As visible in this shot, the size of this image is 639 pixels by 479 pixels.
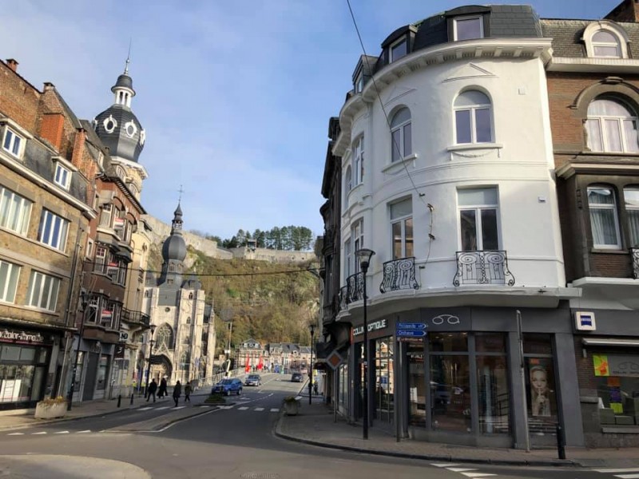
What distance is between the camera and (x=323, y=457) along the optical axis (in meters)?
11.3

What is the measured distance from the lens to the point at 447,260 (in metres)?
14.3

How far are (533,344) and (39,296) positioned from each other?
73.0 feet

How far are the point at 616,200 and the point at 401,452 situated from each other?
946cm

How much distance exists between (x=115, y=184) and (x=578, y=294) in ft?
95.3

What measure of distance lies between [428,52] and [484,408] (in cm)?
1065

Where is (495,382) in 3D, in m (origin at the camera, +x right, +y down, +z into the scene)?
(4.87, 3.94, 13.79)

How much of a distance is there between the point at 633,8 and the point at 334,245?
50.7 feet

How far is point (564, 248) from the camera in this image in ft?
47.4

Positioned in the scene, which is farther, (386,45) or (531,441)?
(386,45)

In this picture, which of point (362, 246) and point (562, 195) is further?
point (362, 246)

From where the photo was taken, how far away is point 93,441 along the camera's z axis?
1283cm

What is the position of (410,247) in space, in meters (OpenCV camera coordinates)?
(2.80, 0.26, 15.42)

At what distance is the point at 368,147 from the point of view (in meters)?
18.1

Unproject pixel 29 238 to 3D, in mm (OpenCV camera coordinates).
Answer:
(-13671, -57, 23547)

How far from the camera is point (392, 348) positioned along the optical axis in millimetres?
15836

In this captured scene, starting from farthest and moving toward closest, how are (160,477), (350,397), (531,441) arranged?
(350,397)
(531,441)
(160,477)

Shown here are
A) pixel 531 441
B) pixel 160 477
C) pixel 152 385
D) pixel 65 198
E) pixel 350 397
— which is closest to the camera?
pixel 160 477

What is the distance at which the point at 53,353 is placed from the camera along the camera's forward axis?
25156 millimetres

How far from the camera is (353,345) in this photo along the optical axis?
19781 mm

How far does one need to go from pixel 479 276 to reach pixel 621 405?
524 cm

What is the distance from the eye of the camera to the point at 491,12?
15.5m

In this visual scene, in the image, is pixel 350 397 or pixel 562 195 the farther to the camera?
pixel 350 397
